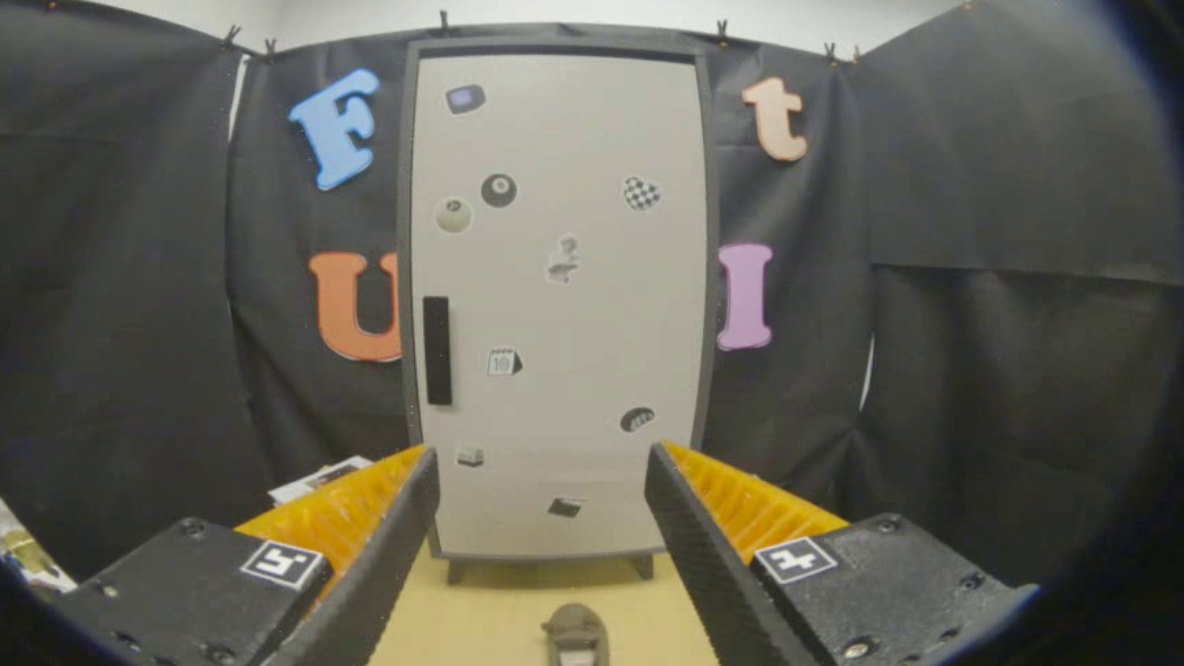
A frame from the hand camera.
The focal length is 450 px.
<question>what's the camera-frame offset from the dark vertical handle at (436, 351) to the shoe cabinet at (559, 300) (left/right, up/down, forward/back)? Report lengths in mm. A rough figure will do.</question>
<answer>right by 148, then up by 70, then forward by 1</answer>
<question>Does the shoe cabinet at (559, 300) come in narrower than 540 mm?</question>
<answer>yes</answer>
